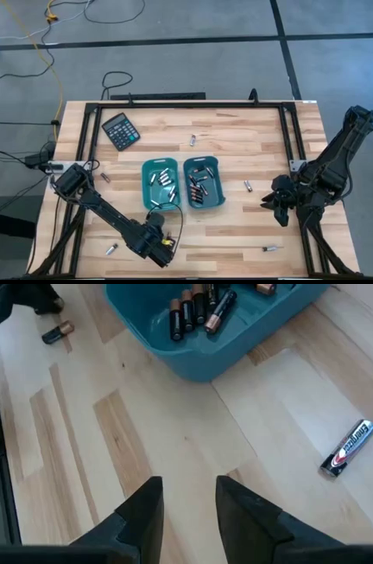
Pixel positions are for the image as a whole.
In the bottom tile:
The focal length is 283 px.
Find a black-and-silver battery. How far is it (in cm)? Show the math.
Position in the image: (348, 445)
Endpoints: (326, 474), (371, 421)
Size in pixels = sqrt((371 - 326)^2 + (474 - 421)^2) = 70 px
True size: about 5.2 cm
Depth = focal length * true size / size in pixels = 283 * 5.2 / 70 = 21.0 cm
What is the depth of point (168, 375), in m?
0.31
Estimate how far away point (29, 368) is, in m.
0.41
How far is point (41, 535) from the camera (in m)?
0.31
